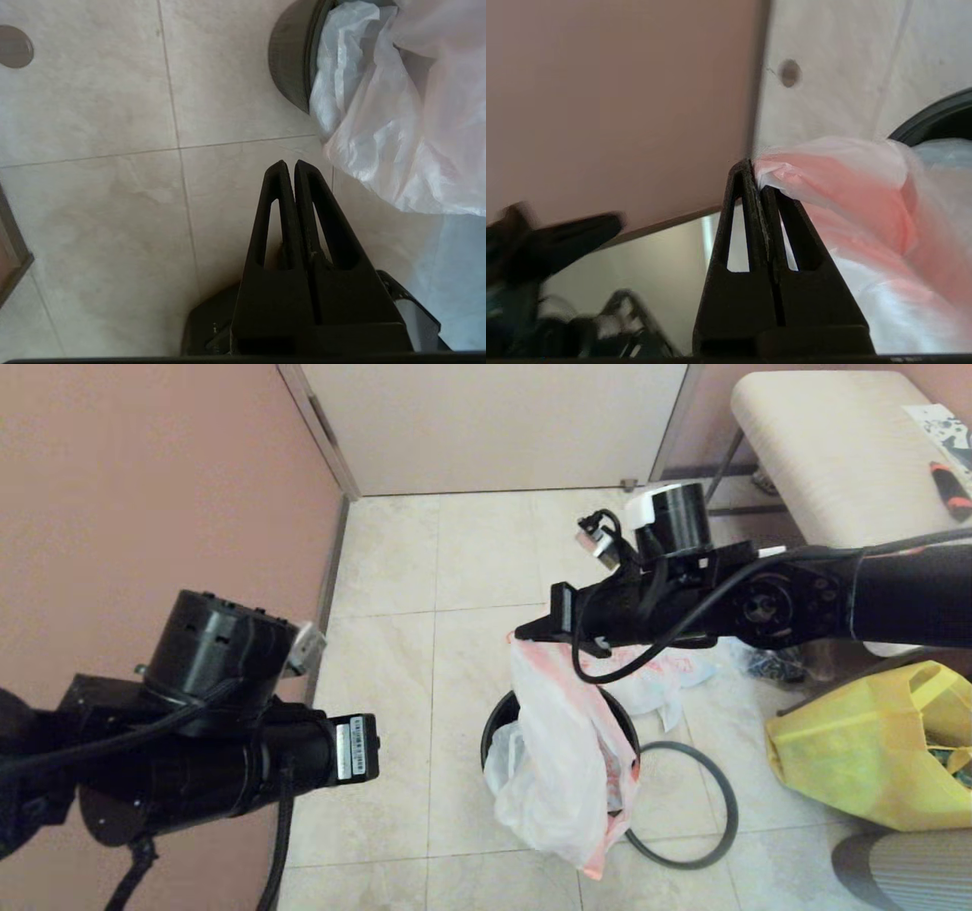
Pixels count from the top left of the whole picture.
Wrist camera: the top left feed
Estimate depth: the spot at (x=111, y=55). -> The spot at (x=111, y=55) sits about 556 mm away.
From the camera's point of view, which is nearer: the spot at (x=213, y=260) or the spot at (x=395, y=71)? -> The spot at (x=395, y=71) sits closer.
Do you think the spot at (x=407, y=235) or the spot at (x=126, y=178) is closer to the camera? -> Going with the spot at (x=126, y=178).
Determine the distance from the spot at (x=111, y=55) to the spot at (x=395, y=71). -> They're about 440 mm apart.
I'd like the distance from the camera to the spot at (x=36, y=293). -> The camera is 688 mm from the spot at (x=36, y=293).
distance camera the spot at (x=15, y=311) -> About 695 mm from the camera.
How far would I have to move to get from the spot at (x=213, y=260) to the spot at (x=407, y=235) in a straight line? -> Just about 482 mm.
